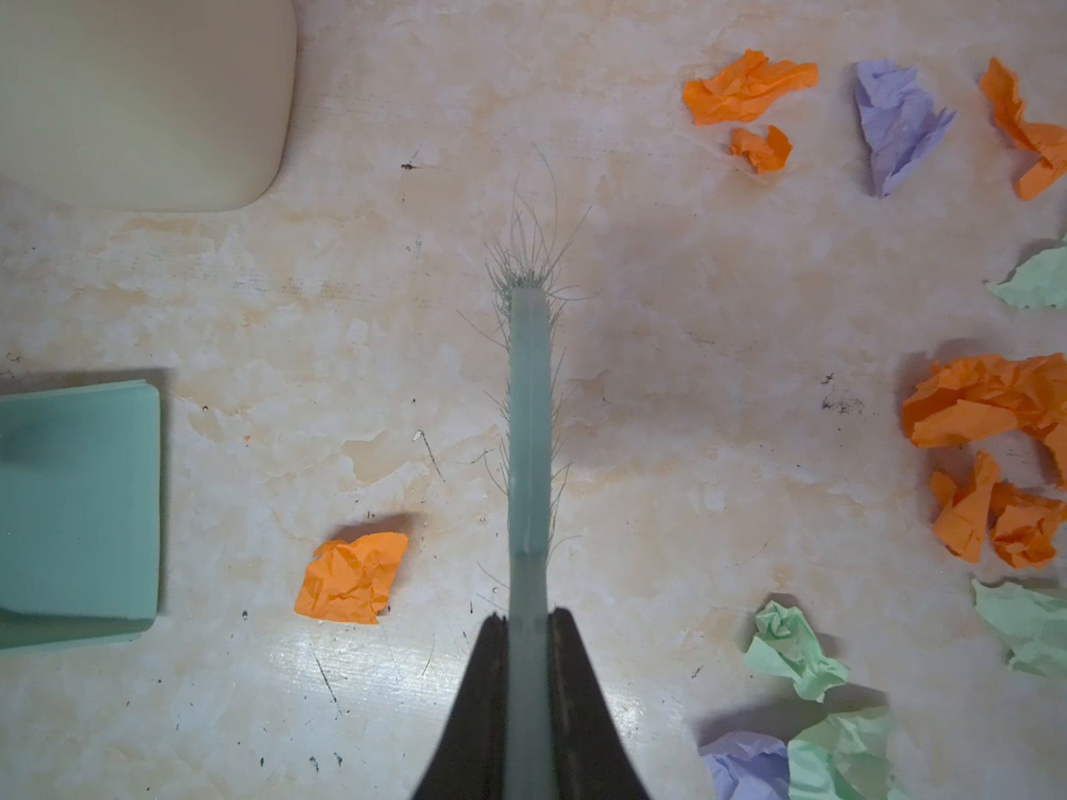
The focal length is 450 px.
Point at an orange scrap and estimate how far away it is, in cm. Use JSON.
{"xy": [729, 98], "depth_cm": 30.7}
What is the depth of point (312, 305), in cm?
30.5
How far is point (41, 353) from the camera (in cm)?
30.6
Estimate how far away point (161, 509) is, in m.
0.29
